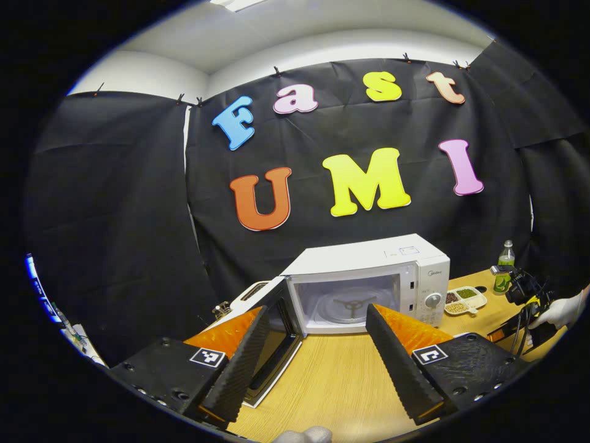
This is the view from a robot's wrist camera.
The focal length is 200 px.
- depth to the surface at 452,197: 0.622 meters.
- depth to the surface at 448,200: 0.631 meters.
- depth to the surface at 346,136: 0.765 meters.
